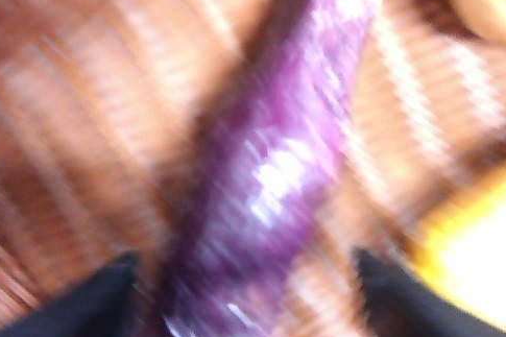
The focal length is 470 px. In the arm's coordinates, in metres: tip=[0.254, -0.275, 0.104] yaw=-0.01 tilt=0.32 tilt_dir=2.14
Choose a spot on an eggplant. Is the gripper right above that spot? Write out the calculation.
Eggplant: at (270, 178)
Going straight down, the gripper lands at: (252, 253)
Error right in the picture ≈ 0.005 m
Error up in the picture ≈ 0.022 m
Picture right, in the arm's axes = (cos(yaw), sin(yaw)) = (cos(-0.01), sin(-0.01)) = (1.000, -0.010)
Picture up, in the arm's axes = (-sin(yaw), cos(yaw)) = (0.010, 1.000)
Move = error right × picture right + error up × picture up = 0.005 × (1.000, -0.010) + 0.022 × (0.010, 1.000) = (0.005, 0.022) m
New position = tip + move = (0.254, -0.275) + (0.005, 0.022) = (0.259, -0.253) m
Distance to move = √(0.005² + 0.022²) = 0.023 m
Lined up (within 0.02 m)? 0.023 ≥ 0.02, so no
